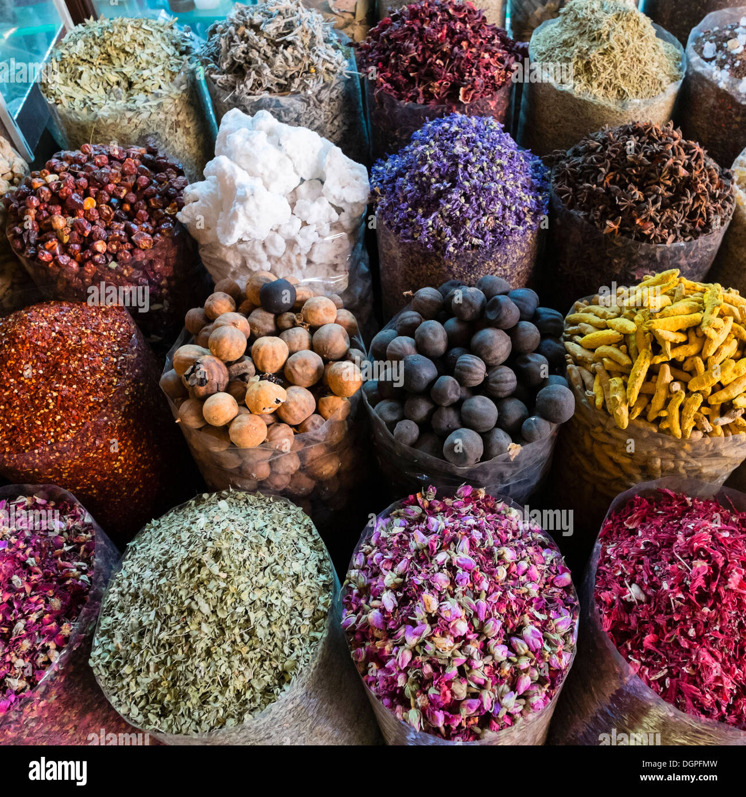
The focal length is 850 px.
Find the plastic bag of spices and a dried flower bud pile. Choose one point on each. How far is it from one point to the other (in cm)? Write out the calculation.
Plastic bag of spices: pixel (230, 631), depth ≈ 73.6 cm
Dried flower bud pile: pixel (459, 616), depth ≈ 70.7 cm
Difference across the image ≈ 19.6 cm
Depth difference = 73.6 - 70.7 = 2.9 cm
Straight-line distance = √(difference across the image² + depth difference²) = √(19.6² + 2.9²) = 19.8 cm
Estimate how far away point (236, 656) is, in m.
0.730
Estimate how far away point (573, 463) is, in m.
0.921
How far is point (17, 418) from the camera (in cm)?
84.9
